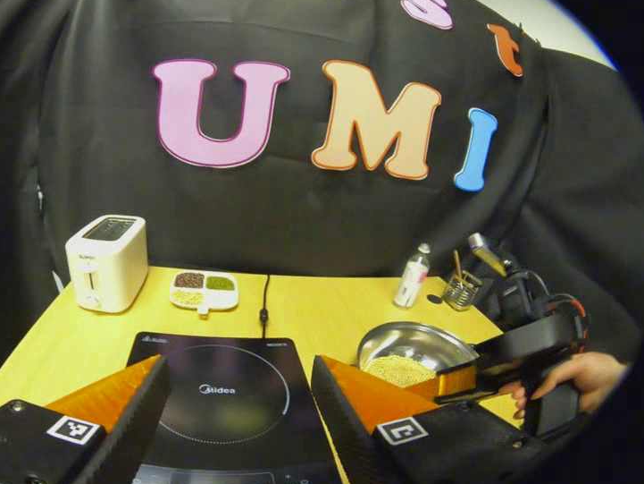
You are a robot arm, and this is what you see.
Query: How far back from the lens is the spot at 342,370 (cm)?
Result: Estimated at 13.3 cm.
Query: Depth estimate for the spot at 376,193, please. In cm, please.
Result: 69.9 cm from the camera.
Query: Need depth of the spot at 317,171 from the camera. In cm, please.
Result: Around 63.3 cm.
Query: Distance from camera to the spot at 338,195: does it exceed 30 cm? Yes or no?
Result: Yes.
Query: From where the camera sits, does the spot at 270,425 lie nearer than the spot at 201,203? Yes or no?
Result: Yes.
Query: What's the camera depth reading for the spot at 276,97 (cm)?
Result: The spot at 276,97 sits about 53.4 cm away.
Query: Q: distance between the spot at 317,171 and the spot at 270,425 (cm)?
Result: Close to 56.2 cm.
